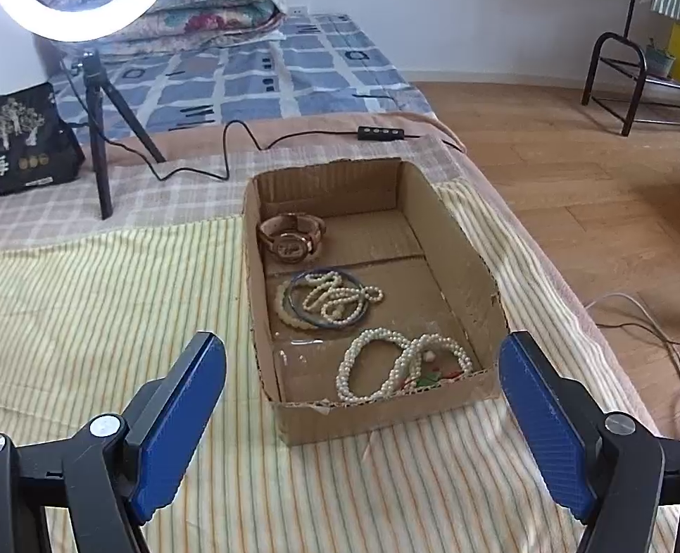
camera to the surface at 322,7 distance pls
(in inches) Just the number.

56.9

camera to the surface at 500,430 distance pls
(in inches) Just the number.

11.6

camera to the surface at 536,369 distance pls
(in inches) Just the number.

3.6

